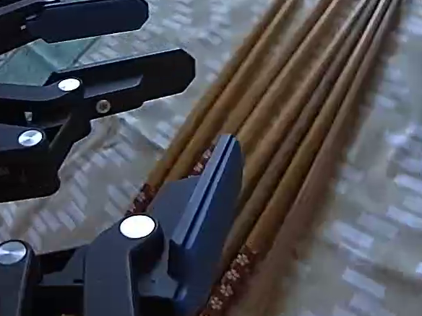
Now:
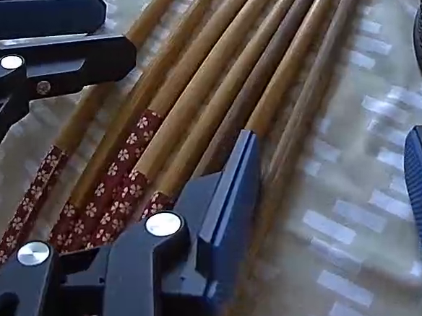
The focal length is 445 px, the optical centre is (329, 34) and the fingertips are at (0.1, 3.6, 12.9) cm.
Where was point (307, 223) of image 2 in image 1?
[336, 231]
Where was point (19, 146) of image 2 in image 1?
[102, 175]
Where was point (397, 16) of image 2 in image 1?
[415, 65]
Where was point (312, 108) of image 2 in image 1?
[341, 139]
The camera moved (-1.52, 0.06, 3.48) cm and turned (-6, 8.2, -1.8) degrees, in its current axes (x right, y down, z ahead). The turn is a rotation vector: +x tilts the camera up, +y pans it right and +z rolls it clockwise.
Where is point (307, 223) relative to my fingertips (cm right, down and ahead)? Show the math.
Match in image 1: (336, 231)
Lens distortion: too large to triangulate
Estimated depth ~ 12.0 cm
Right of the camera ~ -0.6 cm
Down from the camera ~ 5.4 cm
From the fingertips = (right, down, depth) - fingertips = (-0.6, 5.4, 12.0) - (0.1, 3.6, 12.9) = (-0.7, 1.8, -0.9) cm
Between the fingers? maybe
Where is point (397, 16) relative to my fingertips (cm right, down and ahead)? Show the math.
Match in image 1: (415, 65)
Lens distortion: small
Corrected for the turn = (415, 65) rotated by (6, -8.2, 1.8) degrees = (350, 20)
Disparity in x = 350 - 397 = -47 px
Pixels from centre = 350 - 329 = 21 px
Depth = (focal length * move right - pixels from centre * move ahead) / disparity = (445 * (-1.52) - 21 * 3.48) / (-47) = (-676.4 - 73.08) / (-47) = -749.48 / (-47) = 15.9 cm
Right of the camera = (x - centre x) * depth / focal length = (397 - 329) * 15.9 / 445 = 2.4 cm
Down from the camera = (y - centre y) * depth / focal length = (16 - 34) * 15.9 / 445 = -0.6 cm
From the fingertips = (right, down, depth) - fingertips = (2.4, -0.6, 15.9) - (0.1, 3.6, 12.9) = (2.3, -4.2, 3.0) cm
Between the fingers? no
